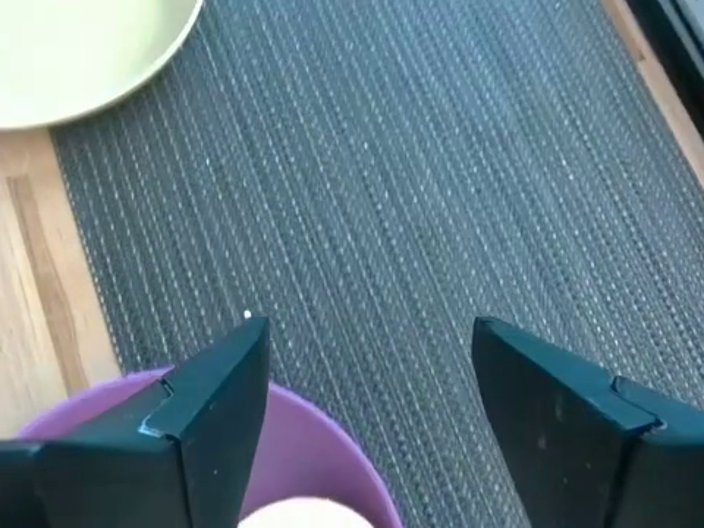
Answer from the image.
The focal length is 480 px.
Please estimate how far the purple plate seen at x=310, y=426 lies ahead of the gripper tips along its pointing axis. (Unit: mm)
Along where the gripper points, the separation between its tips and the purple plate seen at x=310, y=426 is 79 mm.

How far do I shift left or right to line up with the purple plate seen at x=310, y=426? (Unit: mm)
Lining my fingers up with the purple plate seen at x=310, y=426 takes a sideways move of 23 mm to the left.

What's the image-vertical offset of the purple plate seen at x=310, y=426 from the gripper's line in the wrist camera? (Unit: mm)
To line the gripper up with the purple plate seen at x=310, y=426 in its own frame, it must move 87 mm down.

